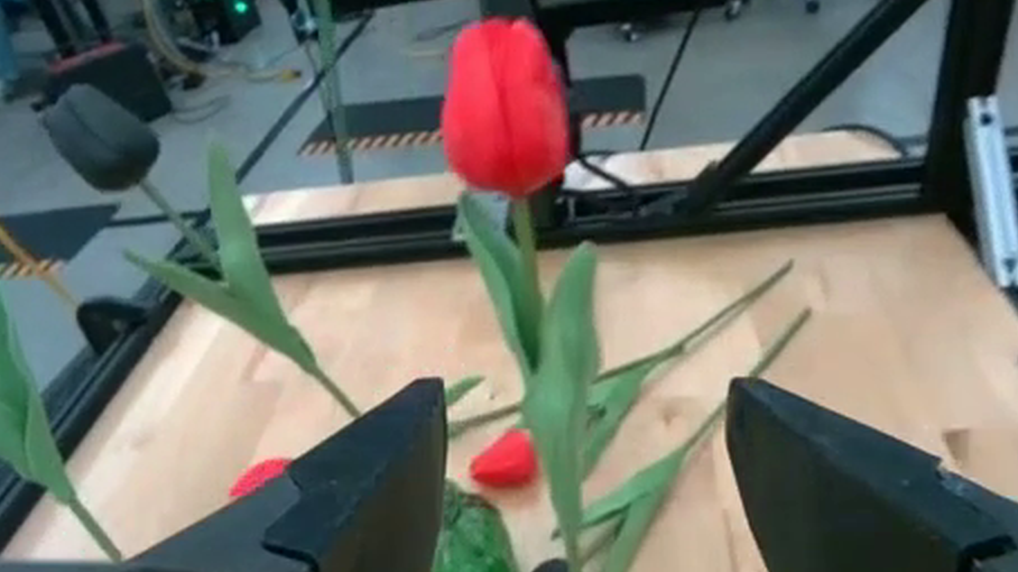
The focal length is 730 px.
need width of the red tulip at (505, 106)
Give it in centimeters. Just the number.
3.3

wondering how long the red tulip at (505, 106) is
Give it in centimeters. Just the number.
4.7

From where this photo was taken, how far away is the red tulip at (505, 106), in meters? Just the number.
0.189

